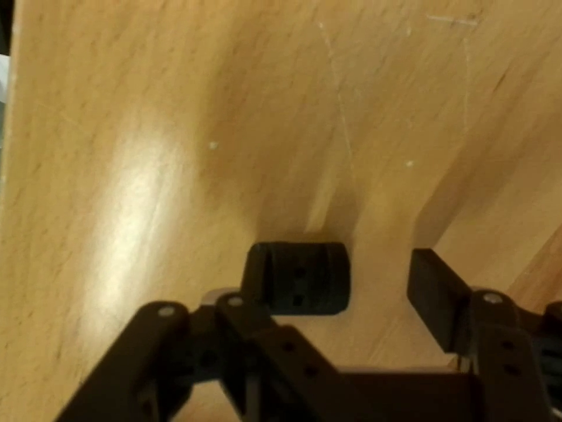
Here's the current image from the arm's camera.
1. Say how far pixel (69, 72) is from pixel (162, 350). (in centimetres) Format: JSON
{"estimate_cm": 9.4}
2. the depth at pixel (456, 242), in centimetres? Format: JSON
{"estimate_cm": 18.2}
3. What's the camera's distance to pixel (503, 142), in centimetres? Format: JSON
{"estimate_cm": 16.1}
4. Guess how far pixel (349, 95) is from the lens. (in centimetres) Format: JSON
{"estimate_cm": 14.7}
5. 30 centimetres — is pixel (403, 130) closer than that to the camera? Format: JSON
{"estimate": true}
